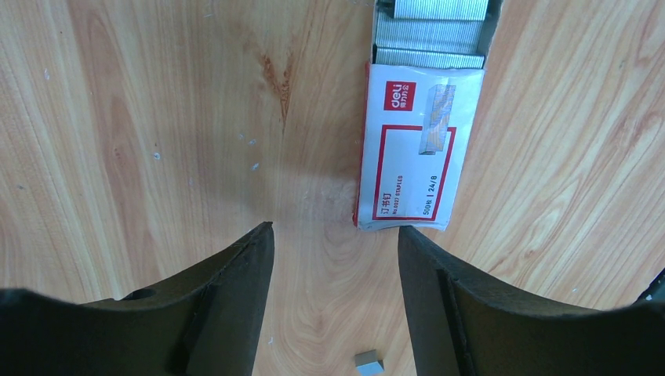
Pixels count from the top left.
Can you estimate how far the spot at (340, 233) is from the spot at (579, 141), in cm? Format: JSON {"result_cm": 10.8}
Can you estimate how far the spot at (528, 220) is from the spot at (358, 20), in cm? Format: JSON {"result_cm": 11.7}
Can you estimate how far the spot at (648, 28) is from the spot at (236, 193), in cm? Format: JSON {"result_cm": 16.5}
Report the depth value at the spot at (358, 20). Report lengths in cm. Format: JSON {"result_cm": 11.3}
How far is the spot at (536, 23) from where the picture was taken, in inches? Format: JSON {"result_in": 4.5}
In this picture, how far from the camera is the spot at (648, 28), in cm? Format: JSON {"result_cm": 11.5}
